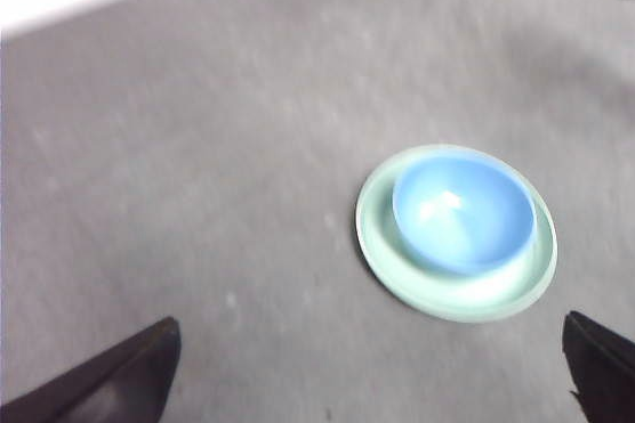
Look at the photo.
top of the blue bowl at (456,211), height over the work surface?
0.053 metres
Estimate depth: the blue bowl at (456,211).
0.544 metres
